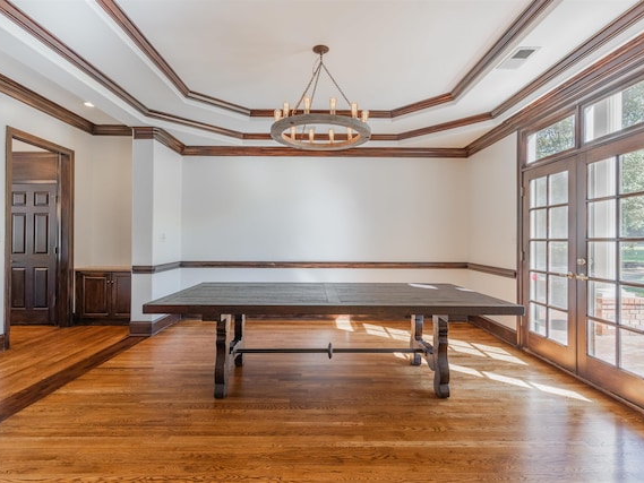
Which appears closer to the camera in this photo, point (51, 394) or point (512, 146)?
point (51, 394)

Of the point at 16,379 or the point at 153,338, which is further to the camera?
the point at 153,338

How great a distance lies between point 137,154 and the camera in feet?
14.5

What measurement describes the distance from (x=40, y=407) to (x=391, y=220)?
14.9ft

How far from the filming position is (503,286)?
14.2 ft

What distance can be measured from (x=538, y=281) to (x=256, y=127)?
12.7 feet

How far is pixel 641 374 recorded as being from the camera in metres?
2.50

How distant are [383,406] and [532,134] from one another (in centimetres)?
326

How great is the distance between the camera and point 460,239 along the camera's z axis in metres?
5.41

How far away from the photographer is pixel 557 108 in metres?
3.30

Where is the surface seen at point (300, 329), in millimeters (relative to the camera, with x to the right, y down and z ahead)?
(-293, 1194, 4674)

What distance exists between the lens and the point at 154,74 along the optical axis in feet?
10.5

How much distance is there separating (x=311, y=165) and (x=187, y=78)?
7.44 feet

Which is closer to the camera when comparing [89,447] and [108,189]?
[89,447]

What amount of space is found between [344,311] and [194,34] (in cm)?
249

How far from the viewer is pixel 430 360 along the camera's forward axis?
294 cm

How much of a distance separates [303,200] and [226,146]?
1.44 metres

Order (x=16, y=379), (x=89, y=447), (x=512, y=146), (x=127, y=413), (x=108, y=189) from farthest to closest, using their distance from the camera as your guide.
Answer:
(x=108, y=189), (x=512, y=146), (x=16, y=379), (x=127, y=413), (x=89, y=447)

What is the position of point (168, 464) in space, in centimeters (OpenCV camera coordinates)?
(-84, 122, 189)

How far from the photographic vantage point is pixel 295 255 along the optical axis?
17.7 feet

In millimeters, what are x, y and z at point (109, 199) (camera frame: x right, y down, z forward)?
(-3157, -621, 5108)

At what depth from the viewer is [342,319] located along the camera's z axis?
5.25m

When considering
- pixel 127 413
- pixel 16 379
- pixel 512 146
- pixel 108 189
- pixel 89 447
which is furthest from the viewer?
pixel 108 189
